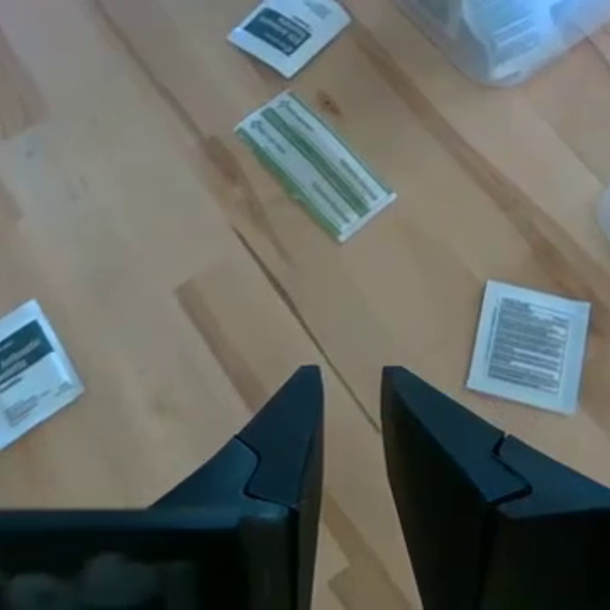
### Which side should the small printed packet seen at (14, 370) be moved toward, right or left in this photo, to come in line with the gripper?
right

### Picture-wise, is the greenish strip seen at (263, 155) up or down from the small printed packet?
up

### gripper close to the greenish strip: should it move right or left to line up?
left

